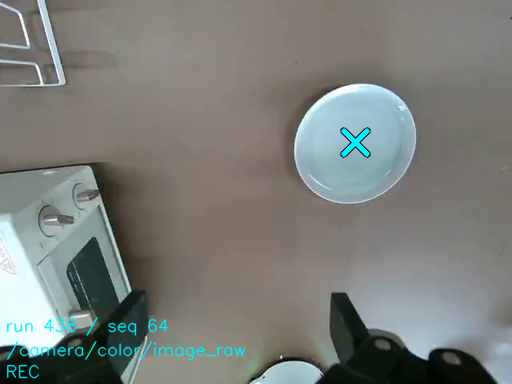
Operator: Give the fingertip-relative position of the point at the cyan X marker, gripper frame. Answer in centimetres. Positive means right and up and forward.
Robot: [15.5, 9.3, 34.4]
